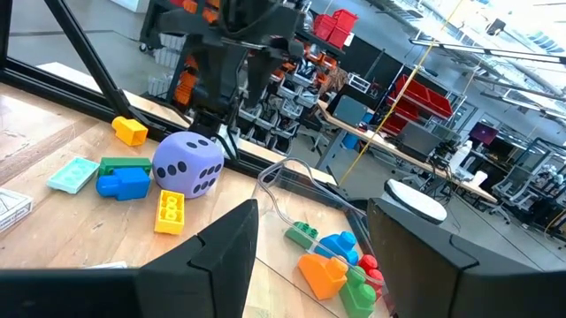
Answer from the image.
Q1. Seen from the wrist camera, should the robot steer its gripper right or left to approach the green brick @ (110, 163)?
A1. left

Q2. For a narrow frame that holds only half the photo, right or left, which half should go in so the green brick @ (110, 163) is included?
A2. left

